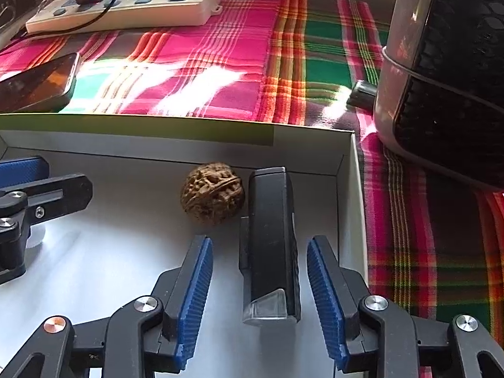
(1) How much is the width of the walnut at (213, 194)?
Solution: about 29 millimetres
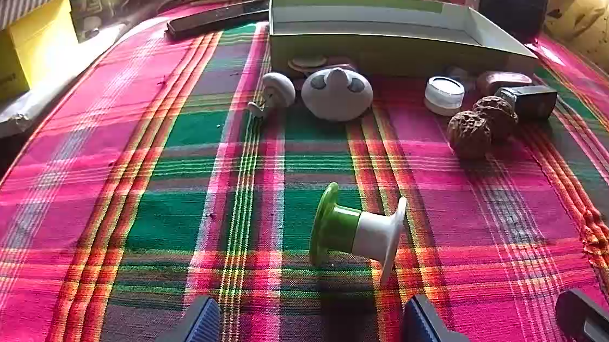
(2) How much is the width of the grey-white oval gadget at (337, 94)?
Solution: about 45 millimetres
